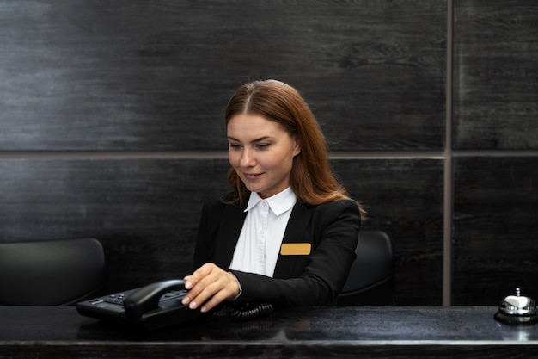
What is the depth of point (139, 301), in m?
2.304
